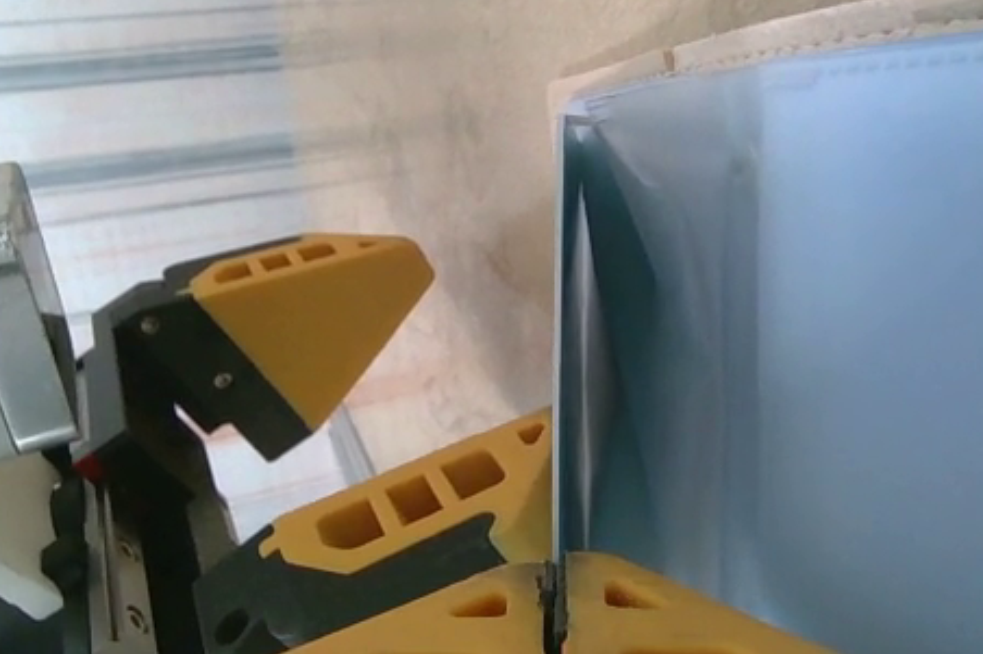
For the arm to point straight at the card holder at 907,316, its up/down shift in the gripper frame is 3 cm up.
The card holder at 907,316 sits 5 cm from the gripper's fingertips.
